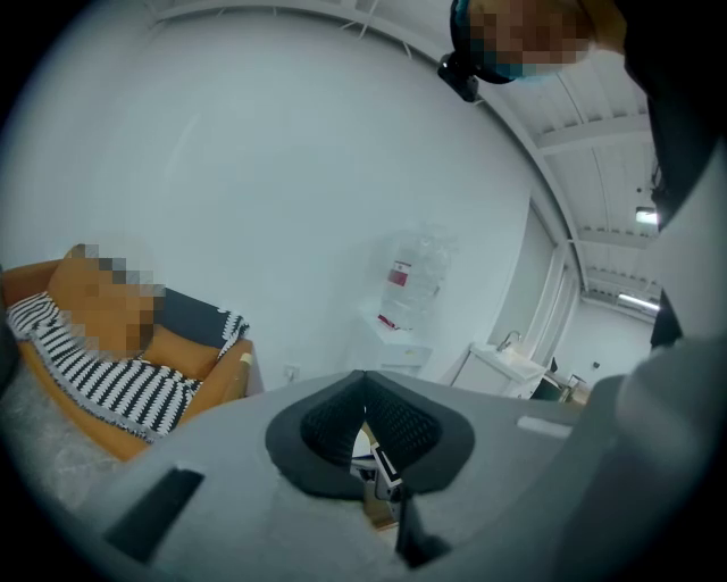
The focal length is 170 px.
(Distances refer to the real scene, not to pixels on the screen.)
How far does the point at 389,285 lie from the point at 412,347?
30.1cm

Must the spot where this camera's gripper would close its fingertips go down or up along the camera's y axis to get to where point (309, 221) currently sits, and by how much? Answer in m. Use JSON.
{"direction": "up", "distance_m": 0.381}

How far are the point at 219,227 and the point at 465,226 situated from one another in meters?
1.445

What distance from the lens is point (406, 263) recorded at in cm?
74.3

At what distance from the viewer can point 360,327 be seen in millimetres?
887

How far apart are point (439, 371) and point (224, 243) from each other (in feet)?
5.498

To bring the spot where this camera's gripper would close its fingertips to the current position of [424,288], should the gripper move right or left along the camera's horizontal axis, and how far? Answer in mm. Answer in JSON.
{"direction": "right", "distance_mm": 256}

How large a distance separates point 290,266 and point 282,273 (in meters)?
0.052

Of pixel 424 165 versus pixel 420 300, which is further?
pixel 424 165

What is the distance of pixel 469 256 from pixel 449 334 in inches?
23.51

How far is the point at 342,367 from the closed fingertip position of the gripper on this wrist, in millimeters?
990

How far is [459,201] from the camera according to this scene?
985 millimetres

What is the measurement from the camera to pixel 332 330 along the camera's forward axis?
0.926 meters

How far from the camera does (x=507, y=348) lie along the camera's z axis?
4.889 ft

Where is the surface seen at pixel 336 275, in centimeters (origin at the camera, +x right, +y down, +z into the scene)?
(-14.0, -6.7, 86.9)

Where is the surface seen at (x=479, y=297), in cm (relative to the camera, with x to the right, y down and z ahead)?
(92.9, 6.8, 122.5)

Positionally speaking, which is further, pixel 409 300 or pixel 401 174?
pixel 401 174

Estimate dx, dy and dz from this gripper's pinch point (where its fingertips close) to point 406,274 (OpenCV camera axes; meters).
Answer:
(0.174, -0.116, 0.621)

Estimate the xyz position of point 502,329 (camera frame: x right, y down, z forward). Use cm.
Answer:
(158.2, 46.2, 162.4)

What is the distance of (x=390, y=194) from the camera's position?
0.852m

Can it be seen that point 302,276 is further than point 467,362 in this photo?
No

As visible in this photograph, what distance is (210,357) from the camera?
60.6cm

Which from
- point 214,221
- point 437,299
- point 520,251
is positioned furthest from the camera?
point 520,251

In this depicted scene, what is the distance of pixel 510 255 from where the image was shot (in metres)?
1.274

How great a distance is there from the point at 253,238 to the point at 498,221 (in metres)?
1.699

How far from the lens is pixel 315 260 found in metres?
0.824

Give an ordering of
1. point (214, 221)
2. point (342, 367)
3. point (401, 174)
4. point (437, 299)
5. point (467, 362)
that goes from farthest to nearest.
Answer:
point (467, 362) → point (437, 299) → point (342, 367) → point (401, 174) → point (214, 221)
